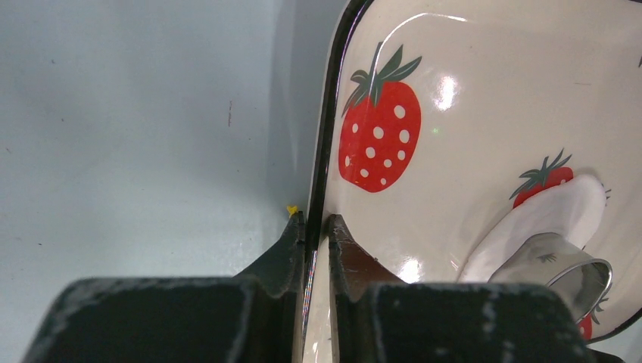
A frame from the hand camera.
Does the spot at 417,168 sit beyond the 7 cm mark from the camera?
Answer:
yes
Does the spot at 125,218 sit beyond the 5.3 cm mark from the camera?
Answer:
yes
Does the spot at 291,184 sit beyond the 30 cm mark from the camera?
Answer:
no
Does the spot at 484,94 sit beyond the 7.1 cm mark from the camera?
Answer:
yes
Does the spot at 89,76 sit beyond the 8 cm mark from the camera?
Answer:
yes
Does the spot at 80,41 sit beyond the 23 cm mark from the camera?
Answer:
no
